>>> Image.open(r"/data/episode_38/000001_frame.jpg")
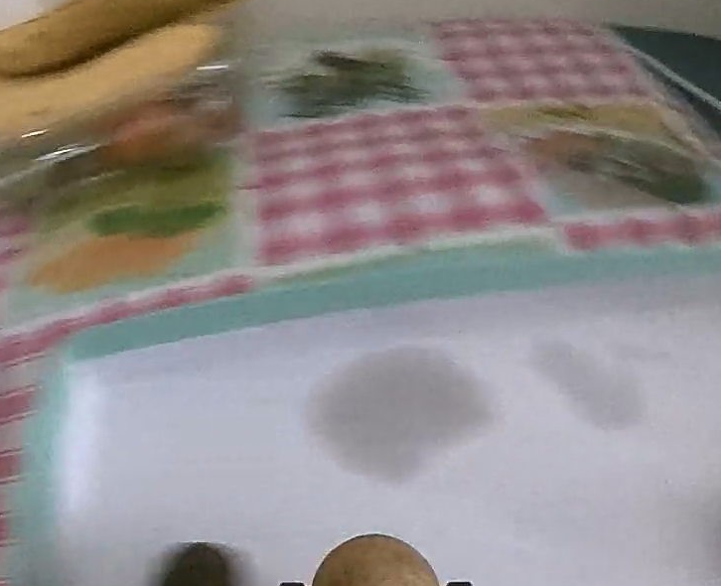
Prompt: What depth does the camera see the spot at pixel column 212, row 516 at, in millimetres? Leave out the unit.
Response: 173

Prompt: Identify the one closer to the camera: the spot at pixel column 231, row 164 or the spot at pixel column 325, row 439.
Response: spot at pixel column 325, row 439

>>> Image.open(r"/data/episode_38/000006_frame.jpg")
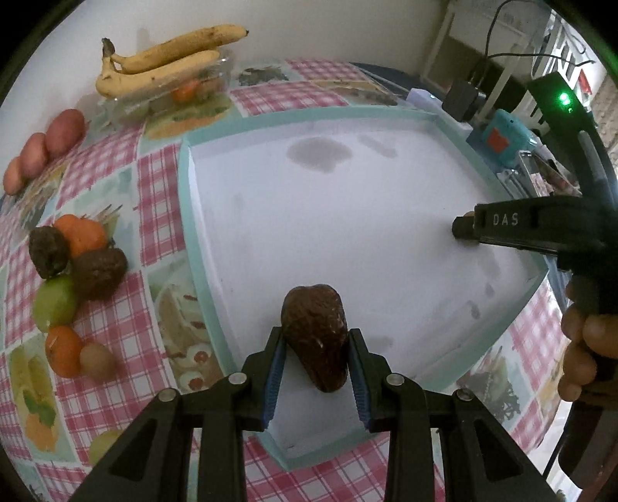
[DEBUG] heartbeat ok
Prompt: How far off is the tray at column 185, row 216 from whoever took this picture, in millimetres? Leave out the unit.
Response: 118

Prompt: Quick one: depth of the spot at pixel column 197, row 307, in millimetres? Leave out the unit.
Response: 130

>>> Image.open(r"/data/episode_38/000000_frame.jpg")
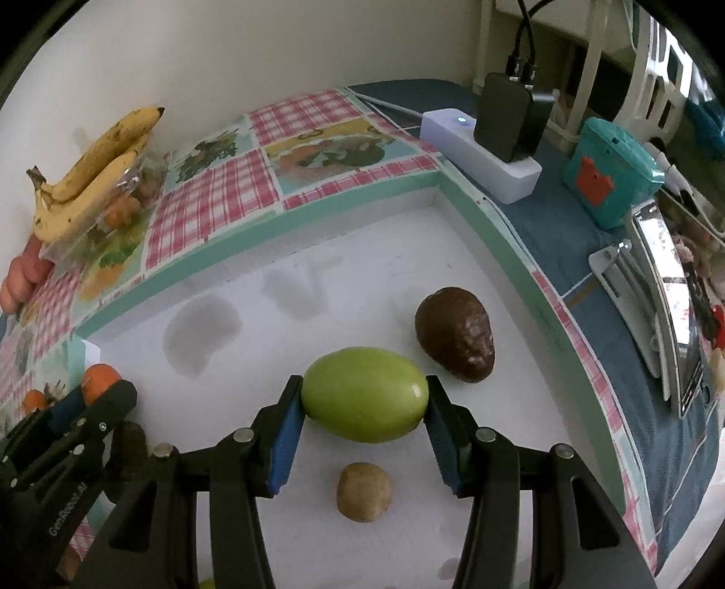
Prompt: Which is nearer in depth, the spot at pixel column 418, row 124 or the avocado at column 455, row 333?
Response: avocado at column 455, row 333

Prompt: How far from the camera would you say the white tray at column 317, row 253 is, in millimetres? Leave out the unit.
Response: 162

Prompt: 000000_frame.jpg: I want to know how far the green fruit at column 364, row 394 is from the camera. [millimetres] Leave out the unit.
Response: 93

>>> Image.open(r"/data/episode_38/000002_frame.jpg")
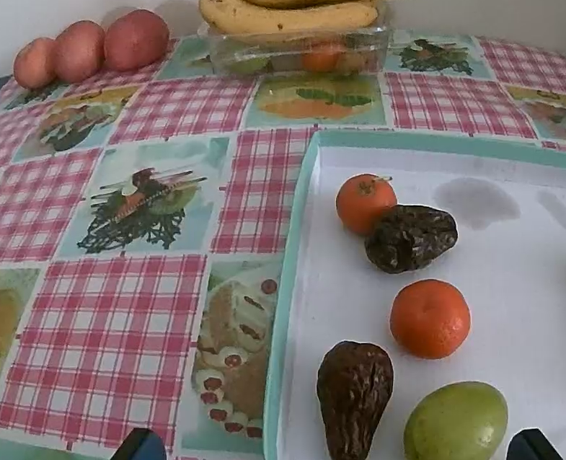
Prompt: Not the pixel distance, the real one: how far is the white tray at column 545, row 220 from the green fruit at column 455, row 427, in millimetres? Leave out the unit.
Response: 177

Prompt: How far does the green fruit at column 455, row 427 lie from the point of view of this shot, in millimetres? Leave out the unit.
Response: 151

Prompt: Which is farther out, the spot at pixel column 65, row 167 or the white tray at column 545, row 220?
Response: spot at pixel column 65, row 167

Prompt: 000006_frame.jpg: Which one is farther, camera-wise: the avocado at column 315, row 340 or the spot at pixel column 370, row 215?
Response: spot at pixel column 370, row 215

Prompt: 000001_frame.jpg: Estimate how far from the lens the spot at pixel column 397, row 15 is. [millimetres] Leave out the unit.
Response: 411

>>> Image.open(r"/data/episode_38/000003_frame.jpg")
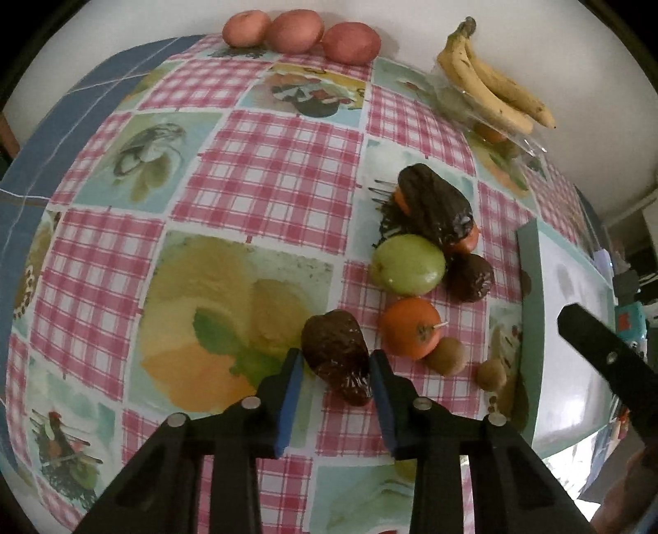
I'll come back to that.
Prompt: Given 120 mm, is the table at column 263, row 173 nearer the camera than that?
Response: no

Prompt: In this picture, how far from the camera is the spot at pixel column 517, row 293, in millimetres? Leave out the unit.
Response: 191

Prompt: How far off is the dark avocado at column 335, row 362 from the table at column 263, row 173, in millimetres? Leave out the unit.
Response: 136

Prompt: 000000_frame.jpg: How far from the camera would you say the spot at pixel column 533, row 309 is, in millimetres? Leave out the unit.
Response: 121

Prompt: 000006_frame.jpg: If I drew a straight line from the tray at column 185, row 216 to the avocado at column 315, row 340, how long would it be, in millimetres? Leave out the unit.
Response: 97

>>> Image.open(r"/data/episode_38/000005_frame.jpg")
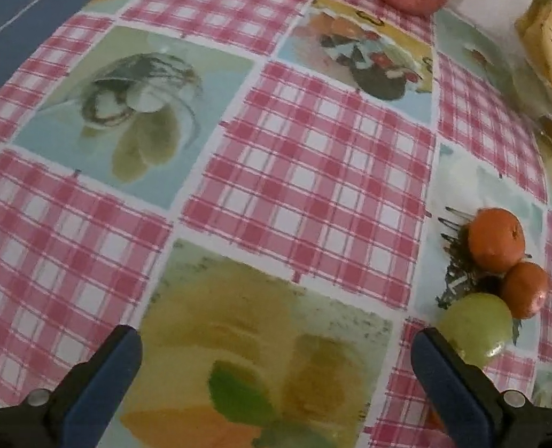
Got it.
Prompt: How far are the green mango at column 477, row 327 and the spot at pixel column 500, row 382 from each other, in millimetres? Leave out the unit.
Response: 71

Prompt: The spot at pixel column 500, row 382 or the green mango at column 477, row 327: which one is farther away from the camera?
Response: spot at pixel column 500, row 382

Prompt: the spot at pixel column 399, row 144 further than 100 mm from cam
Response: yes

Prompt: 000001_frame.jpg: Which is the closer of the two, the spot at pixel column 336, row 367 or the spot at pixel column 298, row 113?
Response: spot at pixel column 336, row 367

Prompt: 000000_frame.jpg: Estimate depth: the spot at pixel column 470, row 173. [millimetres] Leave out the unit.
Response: 195

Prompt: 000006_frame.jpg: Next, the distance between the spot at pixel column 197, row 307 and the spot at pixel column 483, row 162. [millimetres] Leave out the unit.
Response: 309

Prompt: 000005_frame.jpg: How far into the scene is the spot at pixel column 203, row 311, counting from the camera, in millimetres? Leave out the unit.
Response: 136

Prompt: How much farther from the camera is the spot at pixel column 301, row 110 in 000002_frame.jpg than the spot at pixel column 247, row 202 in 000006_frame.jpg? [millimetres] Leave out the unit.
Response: 202

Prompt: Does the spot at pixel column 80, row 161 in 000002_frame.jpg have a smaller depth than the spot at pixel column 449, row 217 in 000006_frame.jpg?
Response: no

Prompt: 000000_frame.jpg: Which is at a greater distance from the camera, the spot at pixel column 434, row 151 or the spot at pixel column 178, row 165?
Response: spot at pixel column 178, row 165

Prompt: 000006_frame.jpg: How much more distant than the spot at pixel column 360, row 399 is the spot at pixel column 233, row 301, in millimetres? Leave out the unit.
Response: 52

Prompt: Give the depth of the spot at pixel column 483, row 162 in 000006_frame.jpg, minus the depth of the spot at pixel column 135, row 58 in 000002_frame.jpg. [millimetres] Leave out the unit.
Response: -271

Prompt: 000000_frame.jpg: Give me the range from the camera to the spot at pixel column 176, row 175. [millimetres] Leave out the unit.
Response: 242

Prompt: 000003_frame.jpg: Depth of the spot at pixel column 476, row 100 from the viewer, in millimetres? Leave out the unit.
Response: 189

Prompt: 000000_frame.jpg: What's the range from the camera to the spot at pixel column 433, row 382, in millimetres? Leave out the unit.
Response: 106

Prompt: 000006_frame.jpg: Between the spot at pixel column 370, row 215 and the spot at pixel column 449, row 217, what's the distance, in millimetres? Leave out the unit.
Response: 81

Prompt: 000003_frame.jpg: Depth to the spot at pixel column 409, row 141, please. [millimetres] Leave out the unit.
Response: 201

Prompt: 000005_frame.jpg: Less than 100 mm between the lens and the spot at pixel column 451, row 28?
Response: no

